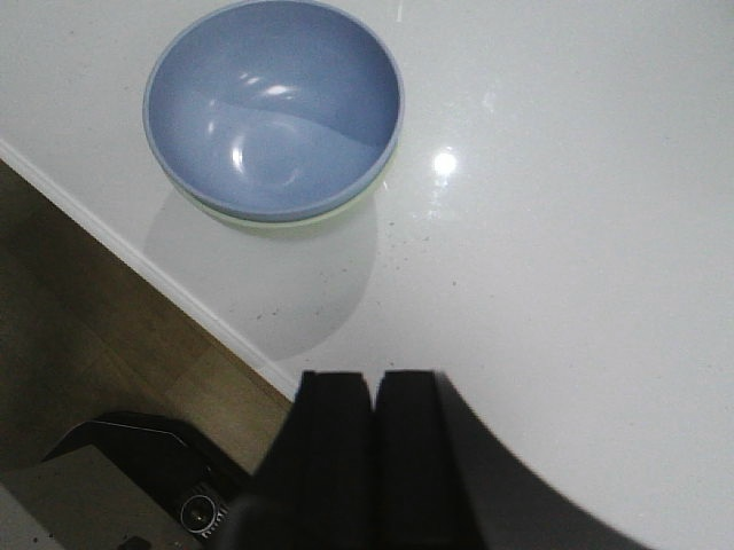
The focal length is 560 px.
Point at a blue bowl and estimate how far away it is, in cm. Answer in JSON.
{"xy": [273, 105], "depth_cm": 35.5}
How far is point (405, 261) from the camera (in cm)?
33.8
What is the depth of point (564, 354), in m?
0.320
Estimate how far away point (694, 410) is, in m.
0.310
